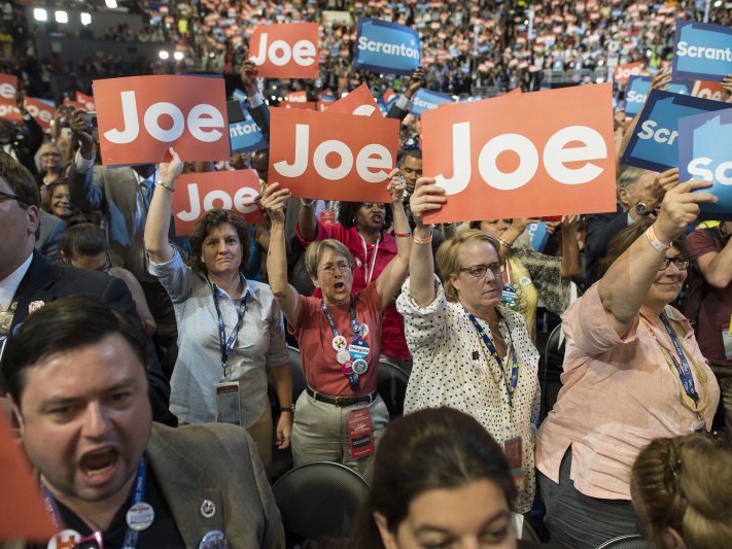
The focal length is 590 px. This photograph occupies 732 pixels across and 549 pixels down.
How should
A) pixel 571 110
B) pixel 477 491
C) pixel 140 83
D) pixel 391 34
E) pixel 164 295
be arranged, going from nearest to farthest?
1. pixel 477 491
2. pixel 571 110
3. pixel 140 83
4. pixel 164 295
5. pixel 391 34

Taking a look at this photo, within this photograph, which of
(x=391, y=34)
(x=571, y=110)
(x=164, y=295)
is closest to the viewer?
(x=571, y=110)

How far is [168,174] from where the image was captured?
2.89 m

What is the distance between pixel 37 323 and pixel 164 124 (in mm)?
2191

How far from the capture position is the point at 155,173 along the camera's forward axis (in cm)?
429

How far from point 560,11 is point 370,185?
104 feet

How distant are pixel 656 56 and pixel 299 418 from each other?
962 inches

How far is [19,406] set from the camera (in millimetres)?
1199

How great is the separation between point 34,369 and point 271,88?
14.3 metres

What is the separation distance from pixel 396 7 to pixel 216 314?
32040 millimetres

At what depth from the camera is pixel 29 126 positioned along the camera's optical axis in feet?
24.2

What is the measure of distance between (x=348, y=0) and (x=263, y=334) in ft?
108

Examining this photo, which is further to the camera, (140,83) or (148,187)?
(148,187)

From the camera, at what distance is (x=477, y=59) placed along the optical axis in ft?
87.1

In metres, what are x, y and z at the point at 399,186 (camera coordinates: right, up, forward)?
(0.17, 0.43, 2.89)

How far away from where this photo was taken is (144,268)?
392 centimetres

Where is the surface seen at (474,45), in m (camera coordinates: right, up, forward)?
(5.12, 10.83, 28.07)

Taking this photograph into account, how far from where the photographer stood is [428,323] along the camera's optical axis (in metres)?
2.27

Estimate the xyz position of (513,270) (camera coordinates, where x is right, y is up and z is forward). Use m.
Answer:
(0.88, 0.02, 3.54)

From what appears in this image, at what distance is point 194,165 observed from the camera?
16.0 feet

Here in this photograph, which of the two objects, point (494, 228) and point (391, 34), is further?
point (391, 34)

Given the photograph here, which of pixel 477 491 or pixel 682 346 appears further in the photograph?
pixel 682 346

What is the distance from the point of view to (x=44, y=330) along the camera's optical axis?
1.19 m
